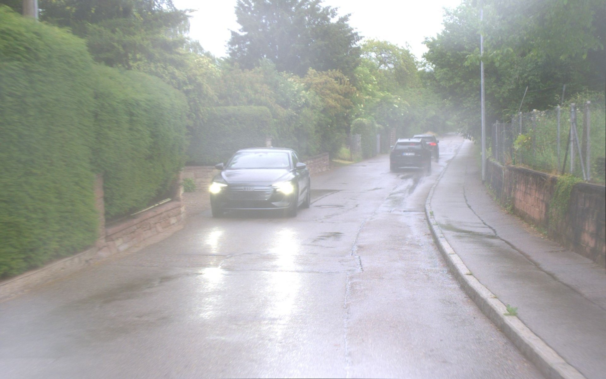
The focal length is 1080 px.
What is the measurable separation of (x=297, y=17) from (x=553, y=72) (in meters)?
12.8

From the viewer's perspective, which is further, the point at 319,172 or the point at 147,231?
the point at 319,172

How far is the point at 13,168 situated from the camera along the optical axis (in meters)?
10.6

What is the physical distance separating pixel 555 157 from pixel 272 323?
9.50 meters

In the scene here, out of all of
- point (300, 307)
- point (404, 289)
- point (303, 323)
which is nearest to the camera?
point (303, 323)

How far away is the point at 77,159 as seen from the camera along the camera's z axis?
12957 mm

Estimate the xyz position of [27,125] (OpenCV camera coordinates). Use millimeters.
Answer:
(-2771, -602, 10972)

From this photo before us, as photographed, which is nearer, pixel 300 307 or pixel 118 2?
pixel 300 307

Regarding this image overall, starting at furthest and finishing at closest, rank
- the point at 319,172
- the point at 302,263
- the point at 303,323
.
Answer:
the point at 319,172
the point at 302,263
the point at 303,323

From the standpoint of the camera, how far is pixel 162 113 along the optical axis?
54.8 feet

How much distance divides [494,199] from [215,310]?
1670 cm

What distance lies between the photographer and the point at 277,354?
8458 mm

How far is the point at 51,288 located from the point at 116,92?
353 cm

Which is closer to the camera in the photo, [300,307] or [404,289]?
[300,307]

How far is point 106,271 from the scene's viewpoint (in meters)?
13.5

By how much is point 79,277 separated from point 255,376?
5.71 m

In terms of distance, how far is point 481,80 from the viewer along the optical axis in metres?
38.4

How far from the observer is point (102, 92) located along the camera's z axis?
14.1 meters

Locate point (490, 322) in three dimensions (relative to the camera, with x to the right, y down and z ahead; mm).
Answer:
(1790, 1290, 10236)

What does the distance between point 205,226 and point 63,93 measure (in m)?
8.69

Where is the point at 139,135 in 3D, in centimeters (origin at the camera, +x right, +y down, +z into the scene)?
(-232, -72, 1552)

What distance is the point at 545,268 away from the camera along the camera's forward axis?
13.3m

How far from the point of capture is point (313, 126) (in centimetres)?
3915
